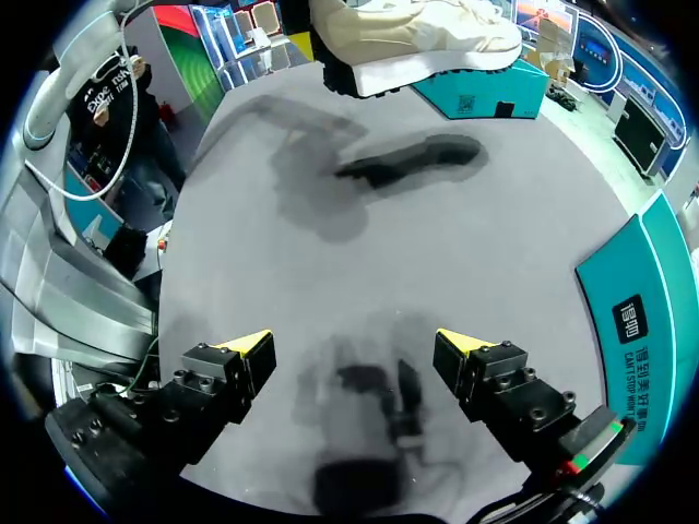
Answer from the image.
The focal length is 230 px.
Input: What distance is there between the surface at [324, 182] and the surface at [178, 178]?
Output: around 132.1cm
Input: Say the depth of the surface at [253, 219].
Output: around 32.5cm
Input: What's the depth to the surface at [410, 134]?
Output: around 37.9cm
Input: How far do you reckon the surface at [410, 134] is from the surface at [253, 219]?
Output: around 30.9cm
